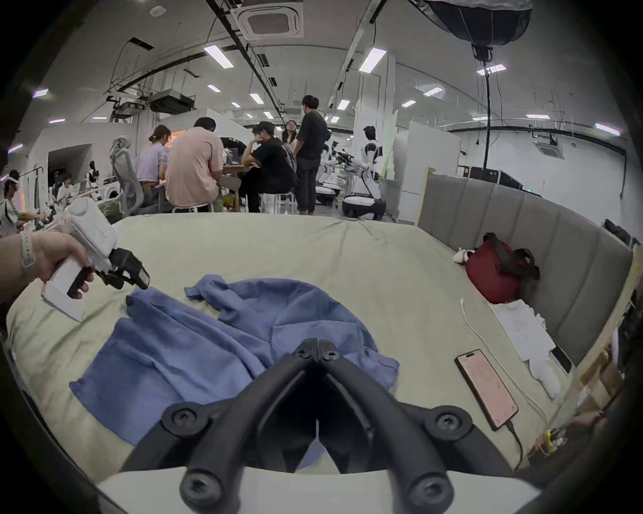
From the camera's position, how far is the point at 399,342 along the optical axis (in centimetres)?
30.5

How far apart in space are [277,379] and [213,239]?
680 millimetres

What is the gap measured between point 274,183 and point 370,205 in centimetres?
155.4

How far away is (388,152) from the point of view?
9.893 feet

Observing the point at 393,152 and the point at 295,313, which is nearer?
the point at 295,313

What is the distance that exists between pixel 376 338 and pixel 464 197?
2.581 feet

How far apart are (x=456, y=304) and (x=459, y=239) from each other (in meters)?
0.471

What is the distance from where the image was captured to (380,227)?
3.155ft

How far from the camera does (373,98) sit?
14.061 ft

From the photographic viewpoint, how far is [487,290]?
433 millimetres

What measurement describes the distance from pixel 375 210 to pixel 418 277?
8.257 ft

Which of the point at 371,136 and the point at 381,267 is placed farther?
the point at 371,136

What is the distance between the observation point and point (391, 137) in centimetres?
300.5

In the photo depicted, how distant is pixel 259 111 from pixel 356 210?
6430mm

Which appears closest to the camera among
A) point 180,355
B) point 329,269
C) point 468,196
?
point 180,355

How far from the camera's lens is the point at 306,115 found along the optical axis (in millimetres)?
1862

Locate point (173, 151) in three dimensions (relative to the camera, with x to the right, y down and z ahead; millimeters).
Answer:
(-1136, -819, 1024)

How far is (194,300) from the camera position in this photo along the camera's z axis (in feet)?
1.102

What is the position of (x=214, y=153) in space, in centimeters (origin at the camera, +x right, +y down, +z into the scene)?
(-84.5, -82.7, 121.2)

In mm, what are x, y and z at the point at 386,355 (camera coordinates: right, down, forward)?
(108, 163, 279)

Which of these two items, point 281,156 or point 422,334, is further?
point 281,156

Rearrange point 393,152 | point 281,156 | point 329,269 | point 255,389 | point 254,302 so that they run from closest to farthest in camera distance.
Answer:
point 255,389 < point 254,302 < point 329,269 < point 281,156 < point 393,152

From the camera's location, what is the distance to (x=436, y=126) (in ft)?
16.376
